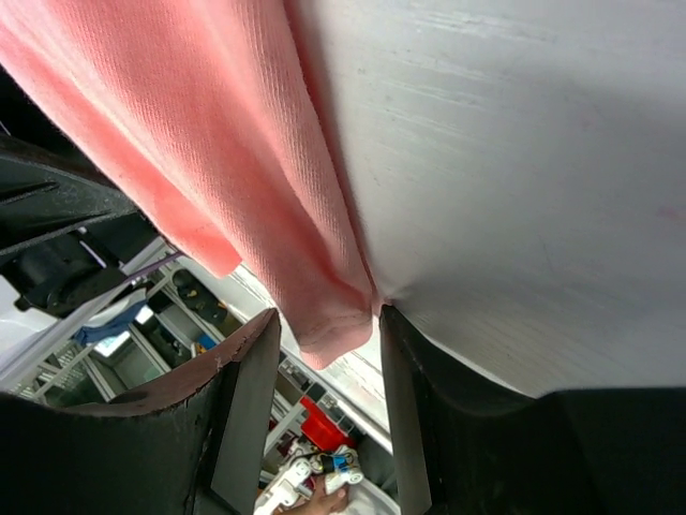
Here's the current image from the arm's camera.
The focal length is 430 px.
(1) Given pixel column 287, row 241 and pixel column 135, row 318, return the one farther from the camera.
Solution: pixel column 135, row 318
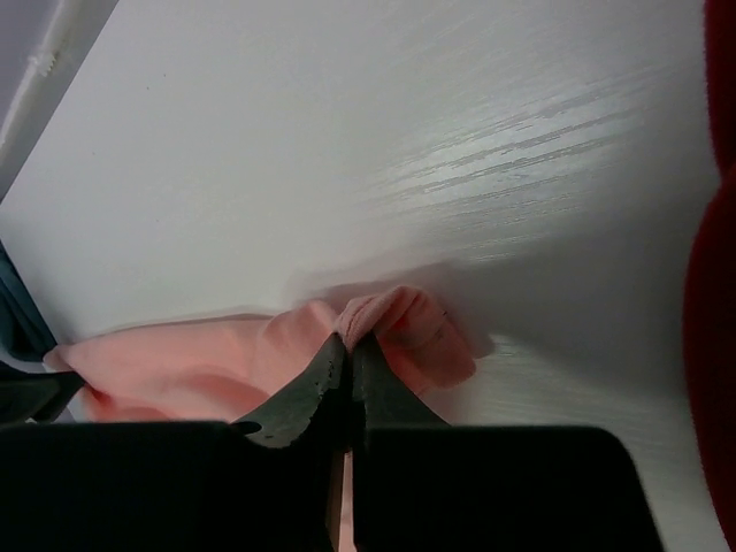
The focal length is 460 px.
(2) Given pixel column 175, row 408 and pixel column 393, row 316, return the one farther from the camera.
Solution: pixel column 175, row 408
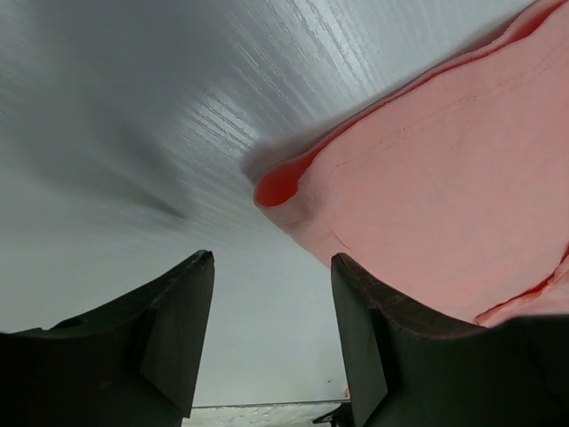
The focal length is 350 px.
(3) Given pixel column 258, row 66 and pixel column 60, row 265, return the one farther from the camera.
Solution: pixel column 60, row 265
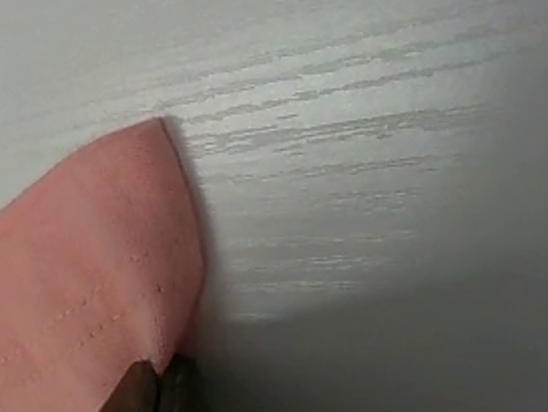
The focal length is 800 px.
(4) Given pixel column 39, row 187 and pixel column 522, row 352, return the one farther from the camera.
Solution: pixel column 39, row 187
